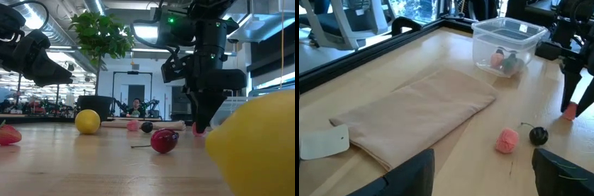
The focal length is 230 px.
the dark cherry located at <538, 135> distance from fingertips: 8.6 inches
